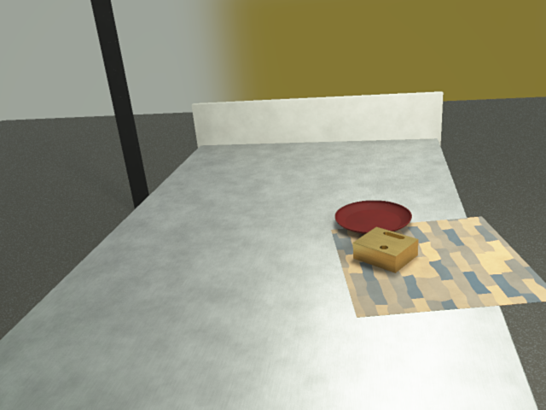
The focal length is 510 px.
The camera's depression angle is 23 degrees.
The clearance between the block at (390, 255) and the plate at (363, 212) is 1.2 cm.
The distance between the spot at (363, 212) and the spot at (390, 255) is 26.2 cm.
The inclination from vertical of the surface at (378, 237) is 90 degrees.
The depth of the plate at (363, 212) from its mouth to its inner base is 1.4 cm.
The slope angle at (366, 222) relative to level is 0 degrees.
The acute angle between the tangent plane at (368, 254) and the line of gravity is 0 degrees.
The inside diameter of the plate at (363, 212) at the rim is 16.2 cm.
